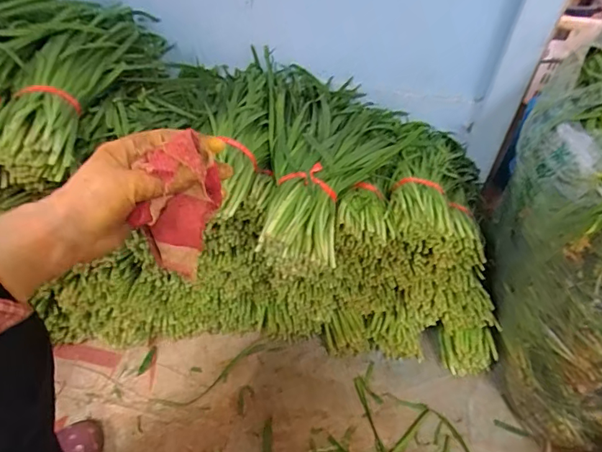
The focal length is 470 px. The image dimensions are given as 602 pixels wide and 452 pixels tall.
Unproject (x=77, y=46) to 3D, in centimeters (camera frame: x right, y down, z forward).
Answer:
(-33.1, -26.6, 69.0)

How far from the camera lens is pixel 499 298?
851mm

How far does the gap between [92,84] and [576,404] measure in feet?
2.767

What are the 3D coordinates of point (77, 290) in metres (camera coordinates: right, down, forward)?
(-0.375, 0.108, 0.782)

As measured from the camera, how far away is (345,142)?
780 millimetres

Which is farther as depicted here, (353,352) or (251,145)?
(353,352)

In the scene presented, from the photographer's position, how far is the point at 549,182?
0.635 metres

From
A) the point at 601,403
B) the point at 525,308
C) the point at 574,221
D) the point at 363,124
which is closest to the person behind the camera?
the point at 574,221

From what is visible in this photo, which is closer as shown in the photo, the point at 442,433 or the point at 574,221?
the point at 574,221

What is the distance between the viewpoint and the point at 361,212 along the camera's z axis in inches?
28.32

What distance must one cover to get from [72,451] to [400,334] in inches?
21.96

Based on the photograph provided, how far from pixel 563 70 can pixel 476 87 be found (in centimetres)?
21.7

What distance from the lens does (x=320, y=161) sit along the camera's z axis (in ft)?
2.315

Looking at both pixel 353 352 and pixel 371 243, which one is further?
pixel 353 352

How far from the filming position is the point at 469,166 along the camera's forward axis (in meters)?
0.974

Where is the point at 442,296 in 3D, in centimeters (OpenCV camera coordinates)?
(24.7, 12.2, 81.5)

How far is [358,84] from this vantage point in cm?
94.4

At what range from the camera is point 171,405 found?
2.619 ft

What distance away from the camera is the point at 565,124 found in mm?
661

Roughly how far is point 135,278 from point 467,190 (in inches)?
24.47

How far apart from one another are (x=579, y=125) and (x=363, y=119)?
1.141 feet

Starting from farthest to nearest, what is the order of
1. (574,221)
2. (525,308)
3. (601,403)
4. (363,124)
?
(363,124) → (525,308) → (601,403) → (574,221)

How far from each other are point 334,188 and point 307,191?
6.1 centimetres
